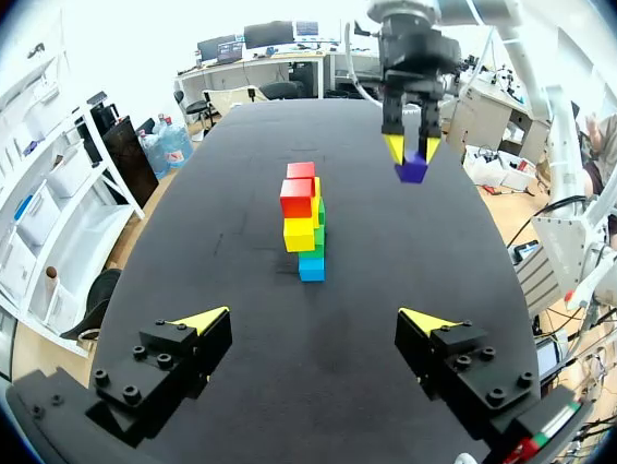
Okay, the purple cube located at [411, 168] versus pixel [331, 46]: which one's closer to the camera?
The purple cube located at [411, 168] is nearer the lens.

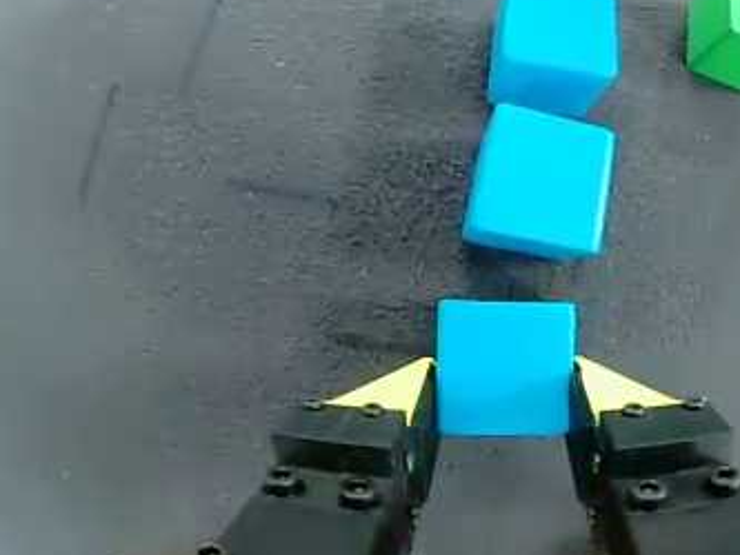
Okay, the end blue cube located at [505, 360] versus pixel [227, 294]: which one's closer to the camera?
The end blue cube located at [505, 360] is nearer the lens.

